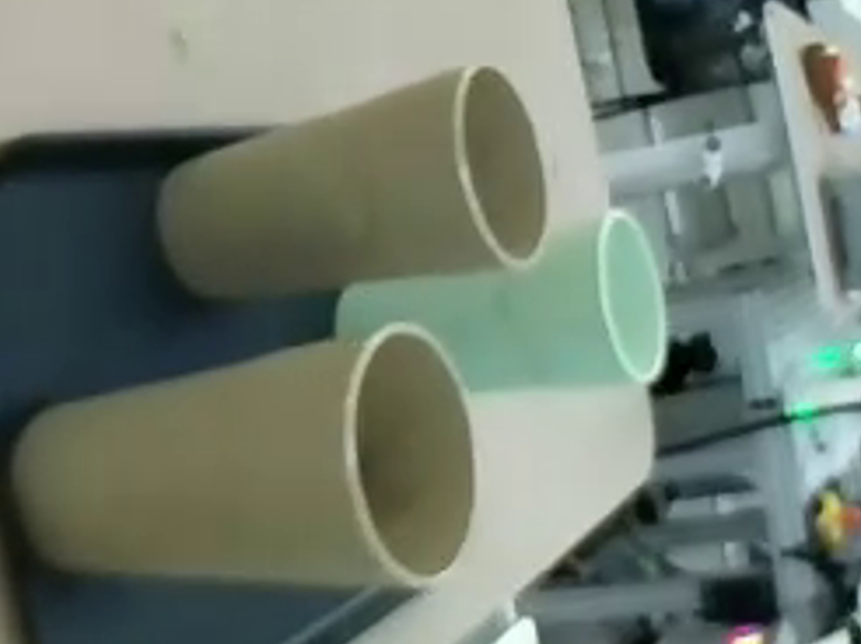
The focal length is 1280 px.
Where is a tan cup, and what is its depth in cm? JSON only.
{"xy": [306, 467], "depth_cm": 37.5}
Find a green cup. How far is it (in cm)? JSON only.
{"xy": [568, 320], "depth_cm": 62.0}
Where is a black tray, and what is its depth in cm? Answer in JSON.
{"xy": [71, 309], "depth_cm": 50.1}
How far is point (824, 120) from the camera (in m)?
2.22
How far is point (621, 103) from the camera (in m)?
3.12
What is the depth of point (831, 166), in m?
2.12
